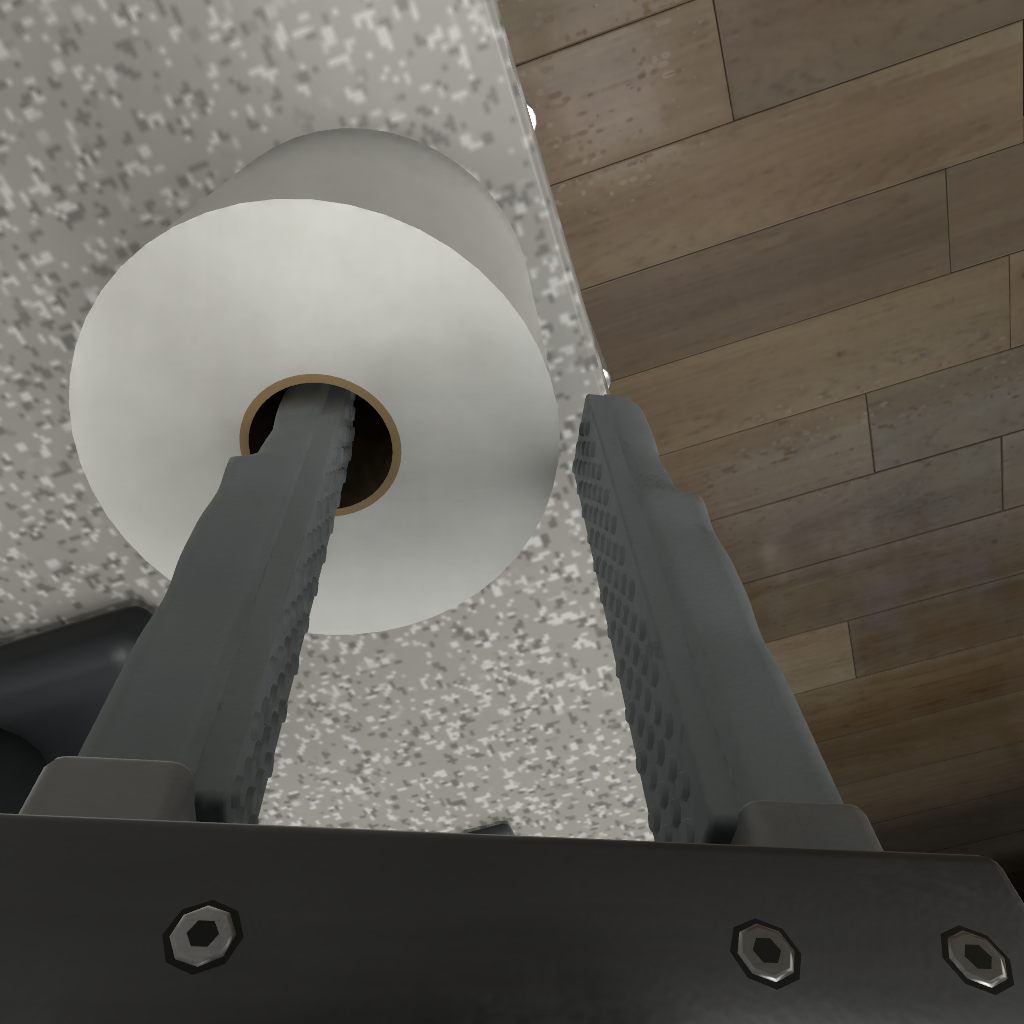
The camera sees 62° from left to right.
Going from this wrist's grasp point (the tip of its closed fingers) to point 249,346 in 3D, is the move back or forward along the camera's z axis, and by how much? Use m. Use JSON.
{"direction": "back", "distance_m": 0.028}

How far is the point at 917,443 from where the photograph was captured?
1.29 m

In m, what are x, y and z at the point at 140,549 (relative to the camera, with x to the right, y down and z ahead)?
(-0.069, 0.007, 0.158)

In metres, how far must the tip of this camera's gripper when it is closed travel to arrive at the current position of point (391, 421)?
0.02

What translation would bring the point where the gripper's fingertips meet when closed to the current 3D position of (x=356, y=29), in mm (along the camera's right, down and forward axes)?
(-25, -86, 17)

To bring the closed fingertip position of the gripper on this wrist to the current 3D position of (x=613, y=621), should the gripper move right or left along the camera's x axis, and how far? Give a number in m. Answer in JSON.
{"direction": "right", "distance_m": 0.024}

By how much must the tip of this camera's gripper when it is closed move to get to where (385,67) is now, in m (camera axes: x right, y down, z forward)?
(-0.019, -0.080, 0.021)

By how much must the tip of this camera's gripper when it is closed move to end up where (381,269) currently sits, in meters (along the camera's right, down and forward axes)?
(-0.012, -0.020, -0.034)

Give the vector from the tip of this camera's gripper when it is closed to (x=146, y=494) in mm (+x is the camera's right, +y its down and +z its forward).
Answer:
(-57, 15, -15)

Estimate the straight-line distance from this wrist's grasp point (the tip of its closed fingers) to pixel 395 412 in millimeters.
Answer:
24

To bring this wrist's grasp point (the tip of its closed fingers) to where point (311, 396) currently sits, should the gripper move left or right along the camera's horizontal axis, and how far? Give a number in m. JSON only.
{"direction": "left", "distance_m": 0.026}

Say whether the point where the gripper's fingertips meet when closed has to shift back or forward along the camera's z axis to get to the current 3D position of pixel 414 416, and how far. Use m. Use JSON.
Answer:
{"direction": "back", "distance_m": 0.020}

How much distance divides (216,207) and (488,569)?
0.258 ft

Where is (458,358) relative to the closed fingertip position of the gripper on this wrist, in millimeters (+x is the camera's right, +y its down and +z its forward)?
(0, -8, -26)

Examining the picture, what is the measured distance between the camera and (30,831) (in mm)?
58

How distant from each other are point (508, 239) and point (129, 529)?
9.7 centimetres

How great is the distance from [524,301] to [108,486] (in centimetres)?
8.1

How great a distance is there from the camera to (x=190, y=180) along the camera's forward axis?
19.8 centimetres

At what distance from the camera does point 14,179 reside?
7.72 inches

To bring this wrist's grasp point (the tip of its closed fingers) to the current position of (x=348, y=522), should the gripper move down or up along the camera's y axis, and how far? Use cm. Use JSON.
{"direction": "down", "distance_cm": 2.0}
